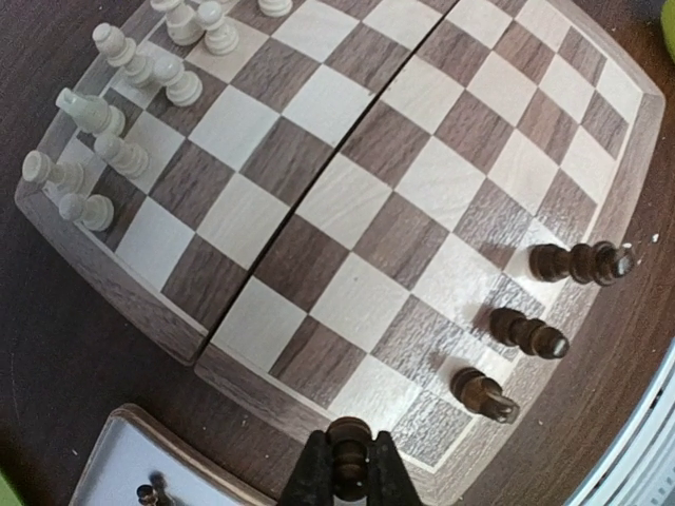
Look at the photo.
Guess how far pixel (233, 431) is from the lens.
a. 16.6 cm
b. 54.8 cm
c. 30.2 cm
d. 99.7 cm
a. 16.6 cm
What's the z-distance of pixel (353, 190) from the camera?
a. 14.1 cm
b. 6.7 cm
a. 14.1 cm
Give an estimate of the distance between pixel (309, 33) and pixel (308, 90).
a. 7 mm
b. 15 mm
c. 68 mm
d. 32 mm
d. 32 mm
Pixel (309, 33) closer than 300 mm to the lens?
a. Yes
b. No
a. Yes
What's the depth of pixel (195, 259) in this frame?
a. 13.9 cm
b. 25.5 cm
a. 13.9 cm
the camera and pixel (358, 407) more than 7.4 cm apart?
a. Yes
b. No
a. Yes
